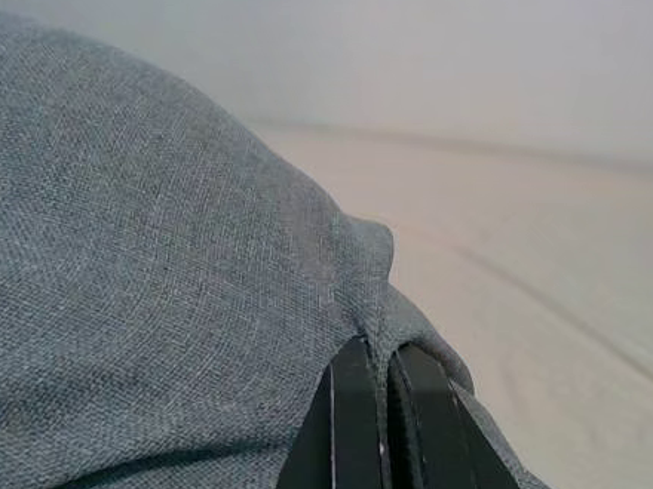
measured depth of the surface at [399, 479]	8 cm.
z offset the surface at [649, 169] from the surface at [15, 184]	85 cm.
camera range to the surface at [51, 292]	10 cm.
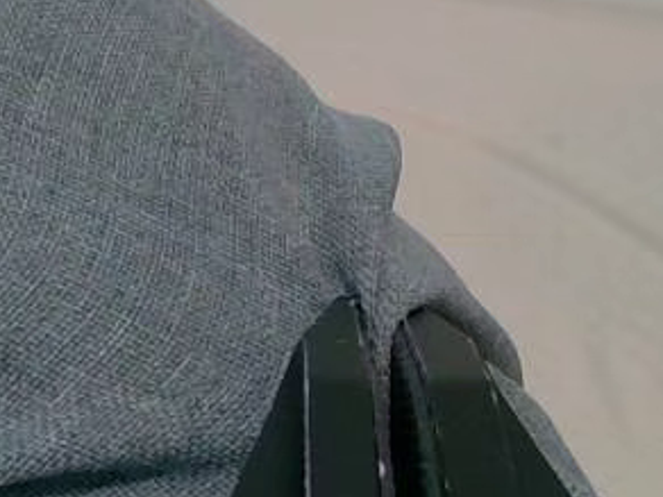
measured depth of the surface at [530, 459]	8 cm.
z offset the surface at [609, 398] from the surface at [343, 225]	47 cm.
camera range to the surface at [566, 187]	74 cm.
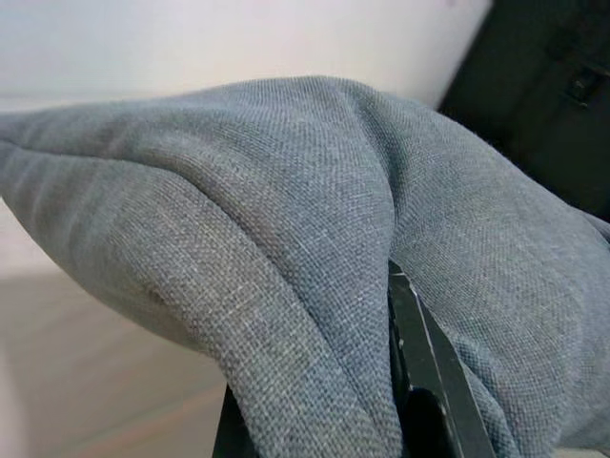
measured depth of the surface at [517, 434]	8 cm.
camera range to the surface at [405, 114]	13 cm.
